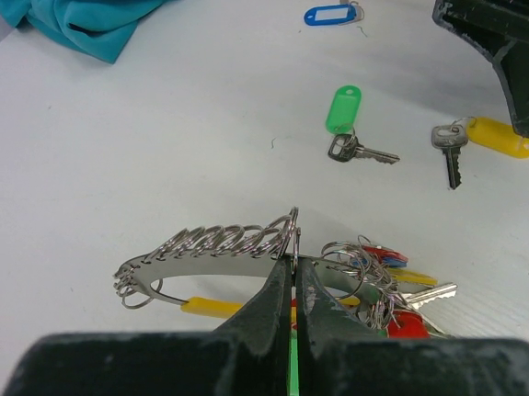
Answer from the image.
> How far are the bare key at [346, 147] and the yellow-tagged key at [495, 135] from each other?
102 millimeters
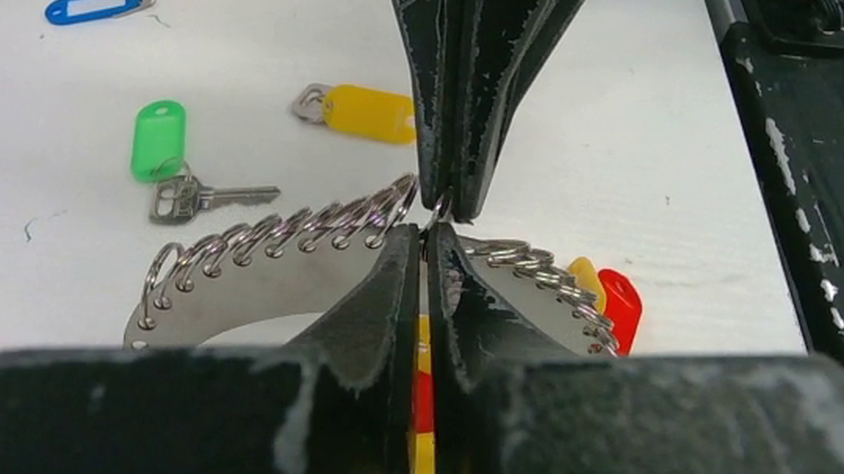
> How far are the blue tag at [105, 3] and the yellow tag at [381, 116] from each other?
175 millimeters
